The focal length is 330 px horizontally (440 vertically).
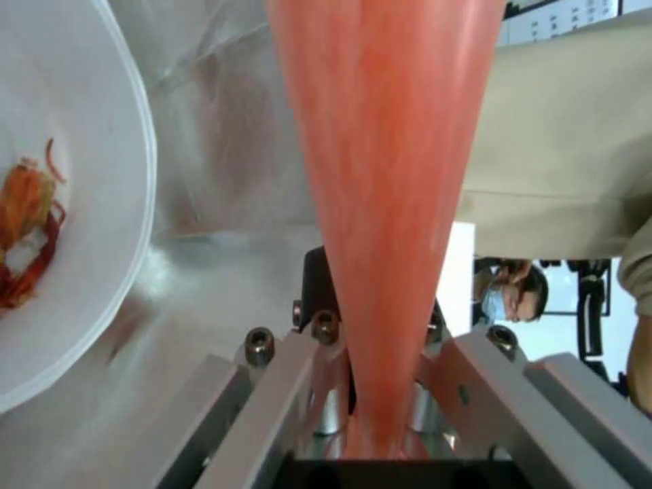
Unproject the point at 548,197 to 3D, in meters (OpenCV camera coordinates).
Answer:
(0.364, -0.056, 0.537)

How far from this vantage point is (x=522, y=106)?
52.8 cm

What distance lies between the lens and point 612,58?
1.591ft

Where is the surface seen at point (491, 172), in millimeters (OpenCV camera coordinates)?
(280, -92, 560)

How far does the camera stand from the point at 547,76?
20.25 inches

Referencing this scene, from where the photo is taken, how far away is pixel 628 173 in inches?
19.30

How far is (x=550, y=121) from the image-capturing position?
0.515 meters

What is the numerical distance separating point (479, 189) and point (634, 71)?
23.8 cm

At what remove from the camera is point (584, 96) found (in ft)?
1.633

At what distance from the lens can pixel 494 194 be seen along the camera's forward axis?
566 mm

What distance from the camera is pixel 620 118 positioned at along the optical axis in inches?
19.01

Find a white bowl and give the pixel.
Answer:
(61, 204)

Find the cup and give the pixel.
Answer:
(380, 170)

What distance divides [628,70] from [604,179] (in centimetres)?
11.9

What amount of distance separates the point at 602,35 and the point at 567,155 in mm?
139
